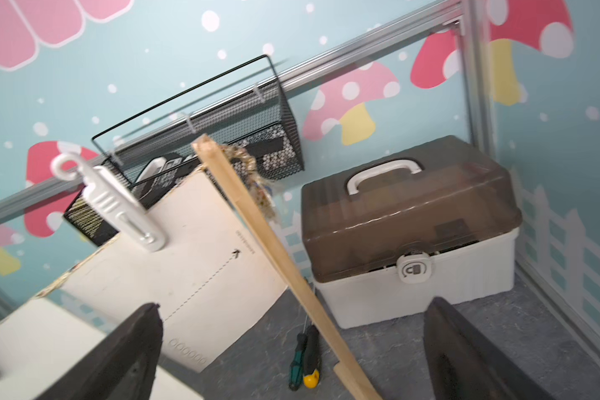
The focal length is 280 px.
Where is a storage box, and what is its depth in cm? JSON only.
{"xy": [410, 221], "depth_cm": 42.8}
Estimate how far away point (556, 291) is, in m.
0.47
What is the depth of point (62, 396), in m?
0.06
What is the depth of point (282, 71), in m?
0.53
